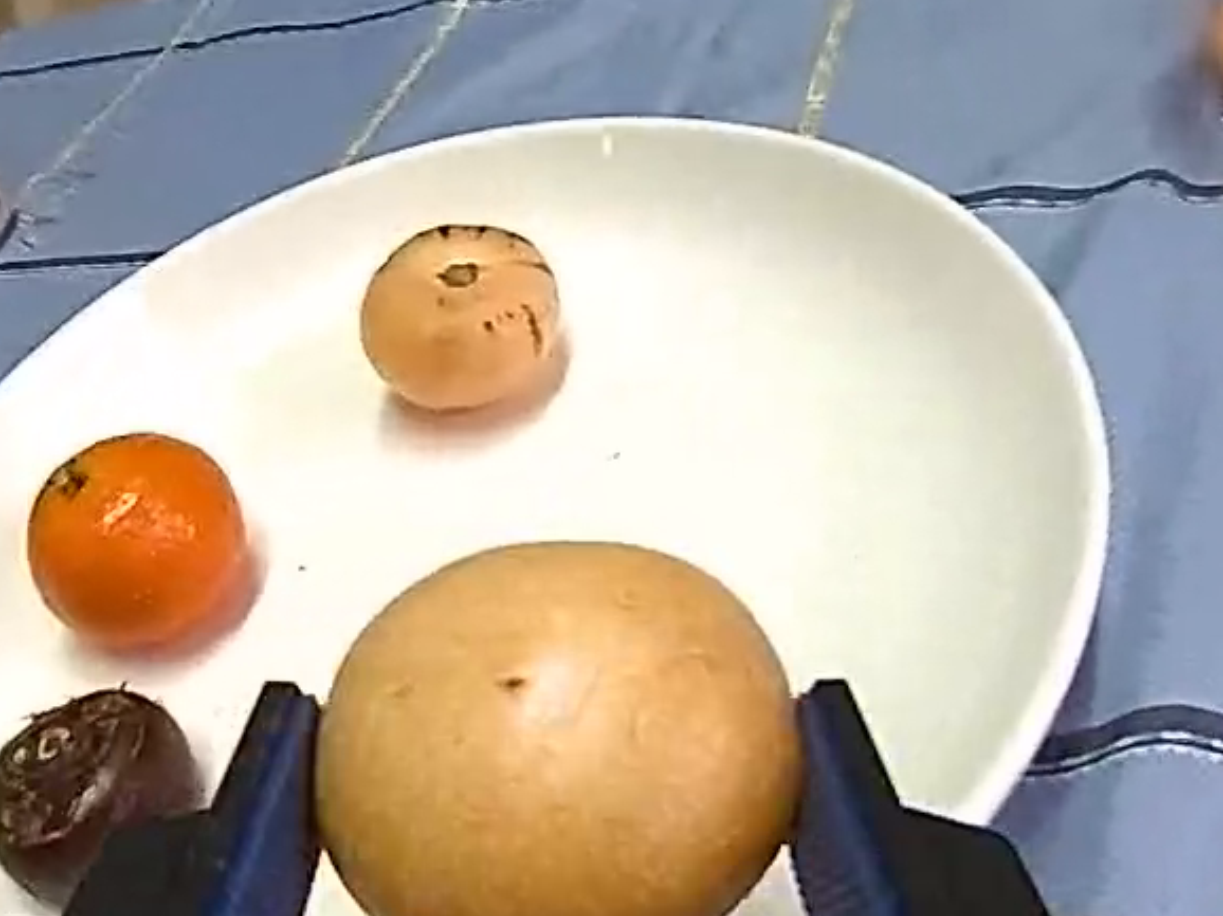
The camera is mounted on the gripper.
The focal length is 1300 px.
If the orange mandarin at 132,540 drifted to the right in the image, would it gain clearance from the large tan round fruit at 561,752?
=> no
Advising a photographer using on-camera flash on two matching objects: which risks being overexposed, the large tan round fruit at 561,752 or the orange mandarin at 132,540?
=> the large tan round fruit
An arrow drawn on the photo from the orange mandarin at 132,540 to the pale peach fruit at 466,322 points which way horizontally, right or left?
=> right
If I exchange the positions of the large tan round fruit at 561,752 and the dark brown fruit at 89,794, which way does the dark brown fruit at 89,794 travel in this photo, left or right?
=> right
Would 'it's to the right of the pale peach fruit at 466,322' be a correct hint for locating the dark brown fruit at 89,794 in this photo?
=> no
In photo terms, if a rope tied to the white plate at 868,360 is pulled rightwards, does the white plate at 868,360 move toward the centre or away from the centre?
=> away from the centre
